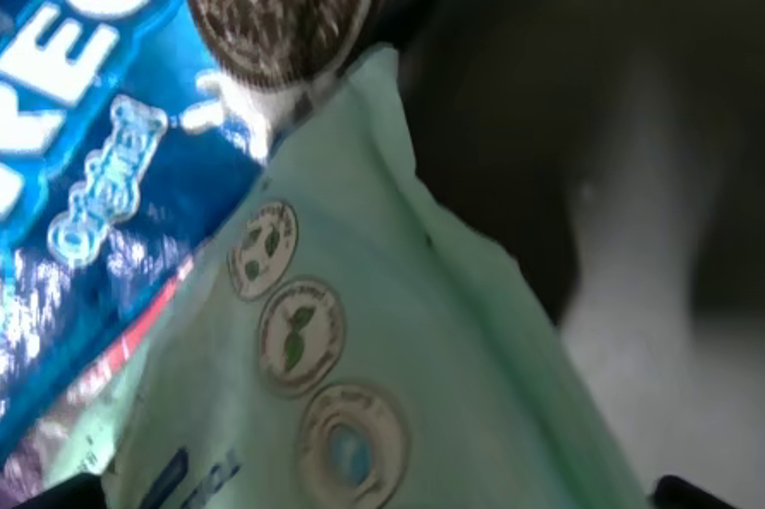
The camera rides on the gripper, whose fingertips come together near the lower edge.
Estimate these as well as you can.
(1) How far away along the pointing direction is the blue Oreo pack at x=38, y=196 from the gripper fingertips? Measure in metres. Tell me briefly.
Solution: The blue Oreo pack: 0.030 m.
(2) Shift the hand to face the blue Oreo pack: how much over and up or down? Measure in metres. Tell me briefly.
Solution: You'd go 0.061 m to the left and 0.046 m up.
